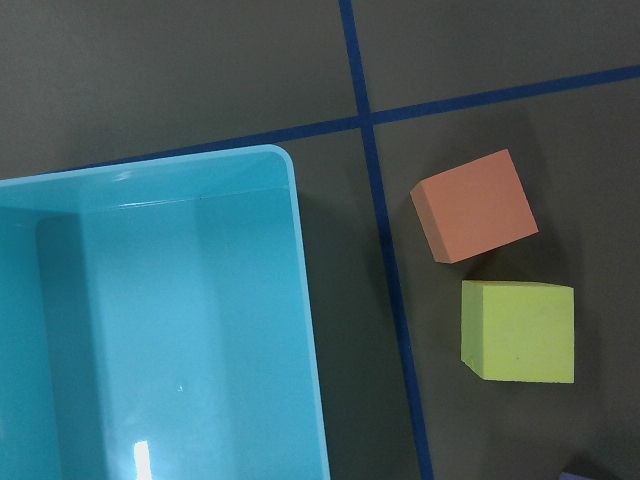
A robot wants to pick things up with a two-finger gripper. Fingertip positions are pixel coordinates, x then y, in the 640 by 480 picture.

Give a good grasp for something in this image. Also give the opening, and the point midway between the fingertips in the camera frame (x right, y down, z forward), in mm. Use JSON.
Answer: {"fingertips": [[510, 385], [519, 268]], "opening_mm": 88, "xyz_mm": [148, 64, 351]}

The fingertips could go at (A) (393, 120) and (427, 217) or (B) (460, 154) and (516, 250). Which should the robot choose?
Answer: B

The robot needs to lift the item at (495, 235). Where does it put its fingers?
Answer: [[448, 160], [461, 267]]

